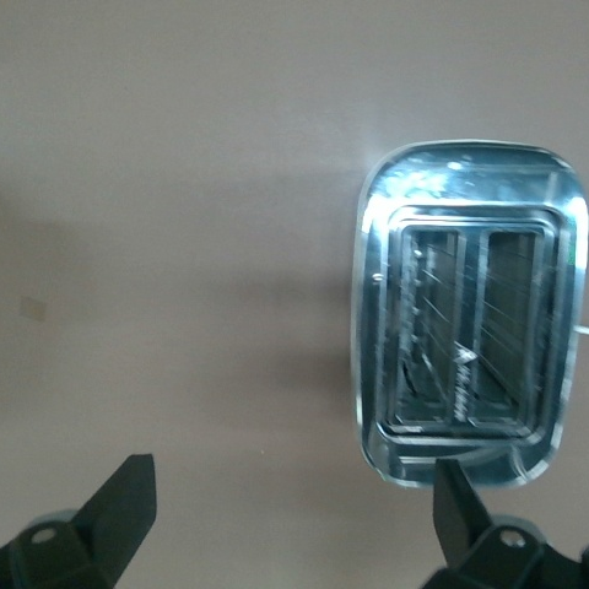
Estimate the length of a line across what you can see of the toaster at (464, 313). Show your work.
True span: about 15.8 cm
Edges: (353, 312), (580, 315)
Apparent span = sqrt((580 - 353)^2 + (315 - 312)^2) = 227 px
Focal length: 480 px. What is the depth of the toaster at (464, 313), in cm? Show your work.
Depth = focal length * true span / apparent span = 480 * 15.8 / 227 = 33.4 cm
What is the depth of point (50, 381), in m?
0.54
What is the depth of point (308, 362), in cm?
52.6
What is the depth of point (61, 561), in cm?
9.8
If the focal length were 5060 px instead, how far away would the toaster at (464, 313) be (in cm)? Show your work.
Depth = focal length * true span / apparent span = 5060 * 15.8 / 227 = 352.2 cm
